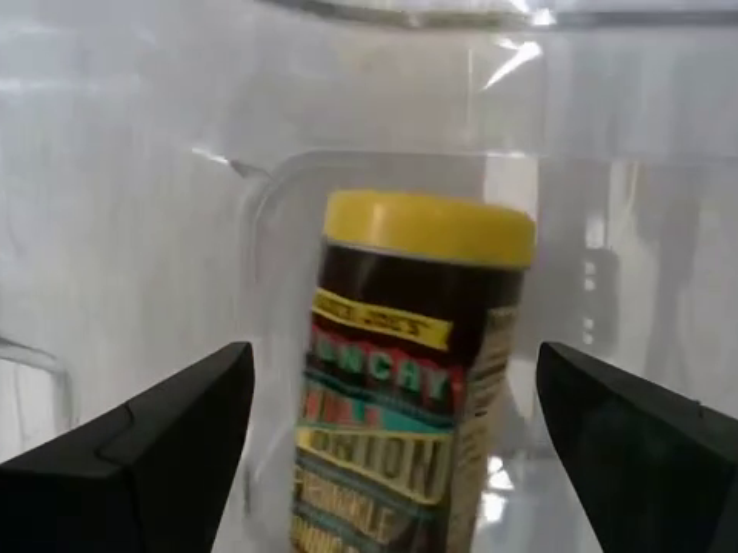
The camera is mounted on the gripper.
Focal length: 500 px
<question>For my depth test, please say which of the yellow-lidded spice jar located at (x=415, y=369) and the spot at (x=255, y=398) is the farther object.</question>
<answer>The more distant is the spot at (x=255, y=398).</answer>
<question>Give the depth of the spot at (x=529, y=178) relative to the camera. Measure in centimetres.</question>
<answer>The camera is 14.2 cm from the spot at (x=529, y=178).</answer>
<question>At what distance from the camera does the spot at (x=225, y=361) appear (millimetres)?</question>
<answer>92 mm from the camera.</answer>
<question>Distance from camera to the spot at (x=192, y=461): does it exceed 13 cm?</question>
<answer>no</answer>
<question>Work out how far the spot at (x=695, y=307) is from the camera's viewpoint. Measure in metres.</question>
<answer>It's 0.142 m away.</answer>
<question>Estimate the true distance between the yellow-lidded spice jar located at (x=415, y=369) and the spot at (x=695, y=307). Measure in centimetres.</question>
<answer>About 9.6 cm.</answer>
